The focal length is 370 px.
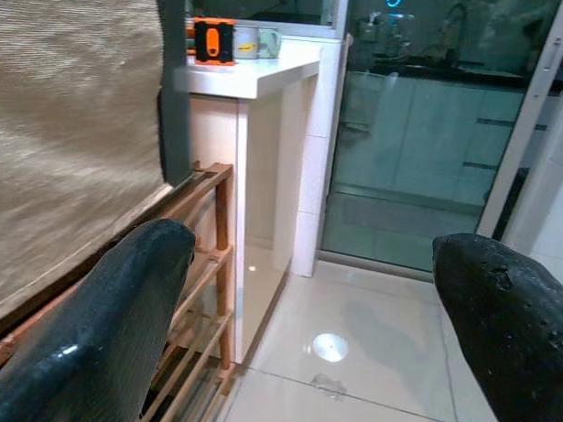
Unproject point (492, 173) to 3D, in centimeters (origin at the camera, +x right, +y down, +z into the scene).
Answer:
(68.0, -12.1, 119.1)

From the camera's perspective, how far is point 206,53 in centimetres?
73.2

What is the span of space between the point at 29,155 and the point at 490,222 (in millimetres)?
1286

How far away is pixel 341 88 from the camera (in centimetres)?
114.0

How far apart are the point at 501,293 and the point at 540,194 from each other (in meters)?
1.235

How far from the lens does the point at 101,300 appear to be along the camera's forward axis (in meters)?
0.063

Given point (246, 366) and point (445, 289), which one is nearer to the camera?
point (445, 289)

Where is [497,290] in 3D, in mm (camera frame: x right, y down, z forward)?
(43, 16, 73)

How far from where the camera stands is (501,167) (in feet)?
3.777

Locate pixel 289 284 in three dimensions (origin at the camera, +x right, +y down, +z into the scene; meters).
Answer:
(0.030, 0.257, 1.302)

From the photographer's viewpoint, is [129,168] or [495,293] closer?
[495,293]

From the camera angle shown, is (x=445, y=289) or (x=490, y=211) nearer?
(x=445, y=289)

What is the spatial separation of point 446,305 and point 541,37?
1.264 metres

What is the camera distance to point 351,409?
35.71 inches

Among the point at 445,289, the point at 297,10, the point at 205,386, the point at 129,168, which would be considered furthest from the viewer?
the point at 297,10

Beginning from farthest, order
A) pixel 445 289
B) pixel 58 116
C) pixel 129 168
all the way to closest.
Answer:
pixel 129 168 → pixel 58 116 → pixel 445 289

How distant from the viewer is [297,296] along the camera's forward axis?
1243mm

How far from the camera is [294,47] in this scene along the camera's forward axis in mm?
1047

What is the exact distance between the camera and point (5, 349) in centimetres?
29.9

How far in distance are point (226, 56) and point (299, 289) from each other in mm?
800

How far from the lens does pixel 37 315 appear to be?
1.077 ft

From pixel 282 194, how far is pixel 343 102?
440 mm

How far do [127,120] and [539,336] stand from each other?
0.416 meters
